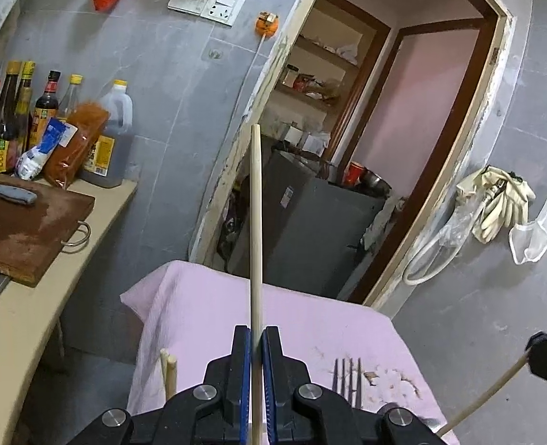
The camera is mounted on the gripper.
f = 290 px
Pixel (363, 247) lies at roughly 1415 millimetres from the camera.
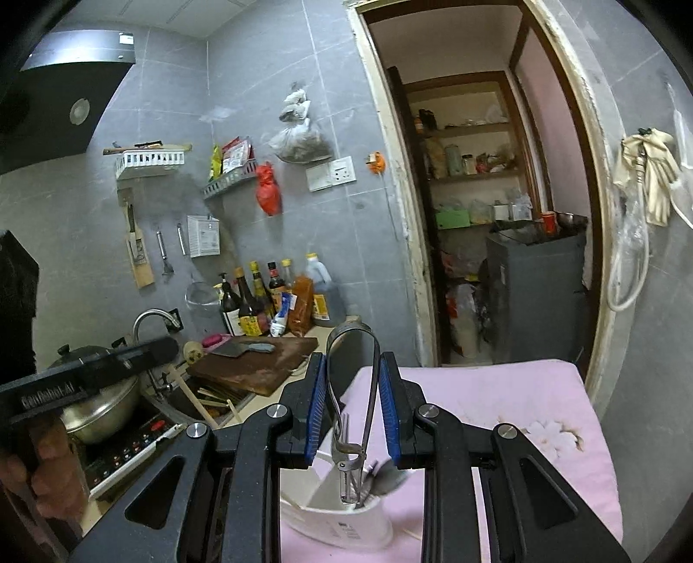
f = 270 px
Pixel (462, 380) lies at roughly 482 millimetres from the camera.
